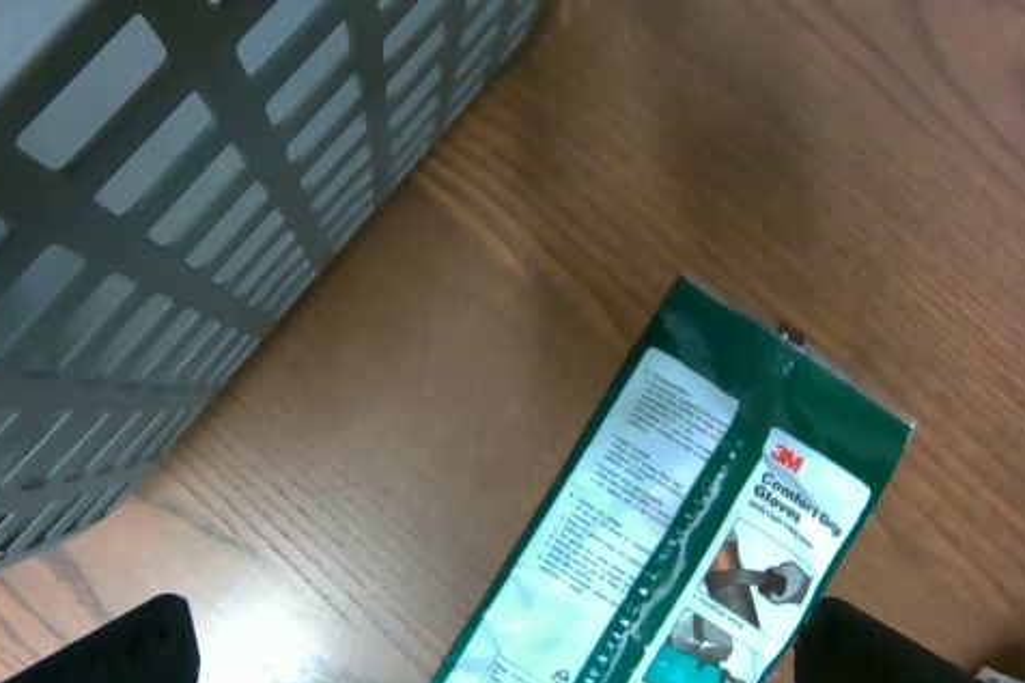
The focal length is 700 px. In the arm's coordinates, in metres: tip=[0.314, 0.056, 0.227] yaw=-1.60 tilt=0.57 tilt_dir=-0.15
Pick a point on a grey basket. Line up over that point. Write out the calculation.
Grey basket: pixel (39, 304)
Where the gripper would land: (449, 516)
Error right in the image ≈ -0.081 m
Error up in the image ≈ 0.052 m
Image right, in the arm's axes = (cos(yaw), sin(yaw)) = (cos(-1.60), sin(-1.60)) = (-0.029, -1.000)
Image up, in the arm's axes = (-sin(yaw), cos(yaw)) = (1.000, -0.029)
Move = error right × image right + error up × image up = -0.081 × (-0.029, -1.000) + 0.052 × (1.000, -0.029) = (0.054, 0.079) m
Target = tip + move = (0.314, 0.056) + (0.054, 0.079) = (0.368, 0.135) m
Distance to move = √(0.054² + 0.079²) = 0.096 m
Lined up already (within 0.02 m)? 0.096 ≥ 0.02, so no
